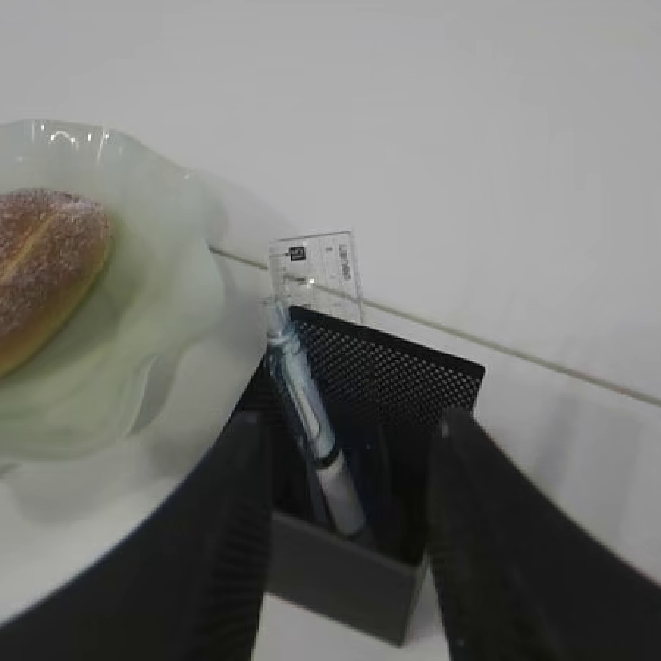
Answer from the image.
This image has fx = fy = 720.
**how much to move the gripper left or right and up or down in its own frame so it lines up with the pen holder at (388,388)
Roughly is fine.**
Right 2 centimeters; down 8 centimeters

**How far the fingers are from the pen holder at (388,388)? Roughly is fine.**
Roughly 15 centimeters

